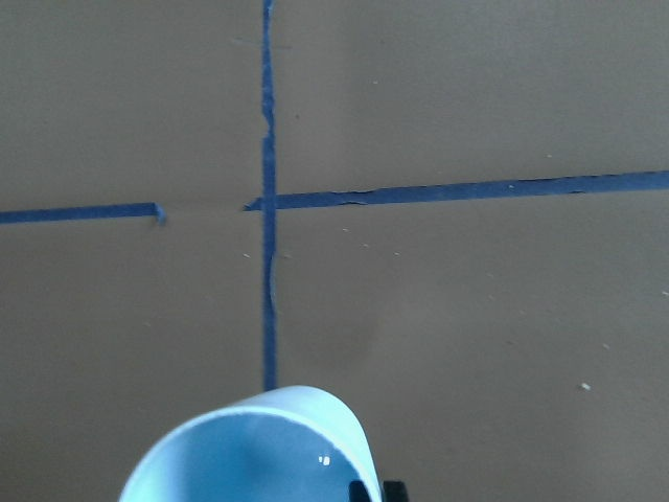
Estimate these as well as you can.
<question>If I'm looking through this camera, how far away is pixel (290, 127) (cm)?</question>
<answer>The range from the camera to pixel (290, 127) is 32.9 cm.</answer>
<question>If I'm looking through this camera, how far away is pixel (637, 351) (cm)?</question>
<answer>The range from the camera to pixel (637, 351) is 26.7 cm.</answer>
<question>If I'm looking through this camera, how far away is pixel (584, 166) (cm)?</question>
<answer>The range from the camera to pixel (584, 166) is 27.9 cm.</answer>
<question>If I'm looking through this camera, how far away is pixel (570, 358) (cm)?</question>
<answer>The range from the camera to pixel (570, 358) is 27.5 cm.</answer>
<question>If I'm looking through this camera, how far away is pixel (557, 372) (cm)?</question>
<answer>The range from the camera to pixel (557, 372) is 27.7 cm.</answer>
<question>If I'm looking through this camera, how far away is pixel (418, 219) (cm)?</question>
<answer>The range from the camera to pixel (418, 219) is 30.3 cm.</answer>
